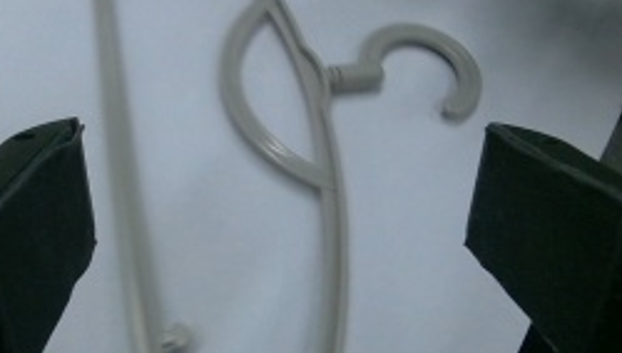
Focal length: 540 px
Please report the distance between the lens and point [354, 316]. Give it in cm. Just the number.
21.4
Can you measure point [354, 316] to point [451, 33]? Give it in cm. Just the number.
17.6
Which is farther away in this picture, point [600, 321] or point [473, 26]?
point [473, 26]
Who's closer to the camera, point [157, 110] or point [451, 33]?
point [157, 110]
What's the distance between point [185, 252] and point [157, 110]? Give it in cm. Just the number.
7.3
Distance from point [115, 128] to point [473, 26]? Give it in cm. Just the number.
20.5
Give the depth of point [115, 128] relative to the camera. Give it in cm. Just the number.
23.8
